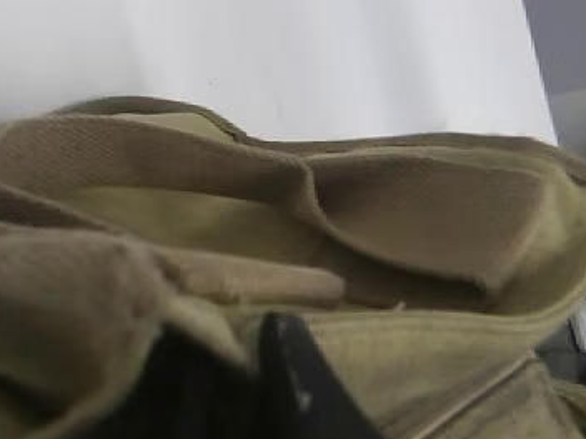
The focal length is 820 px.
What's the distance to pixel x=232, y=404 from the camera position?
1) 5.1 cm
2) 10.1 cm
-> 2) 10.1 cm
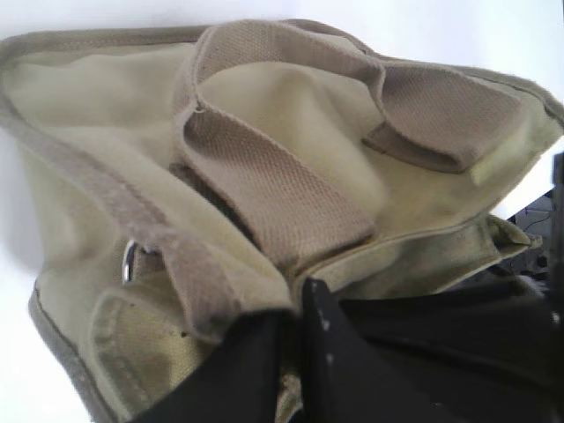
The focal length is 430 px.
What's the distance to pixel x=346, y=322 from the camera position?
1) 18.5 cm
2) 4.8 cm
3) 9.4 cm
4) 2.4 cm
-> 3) 9.4 cm
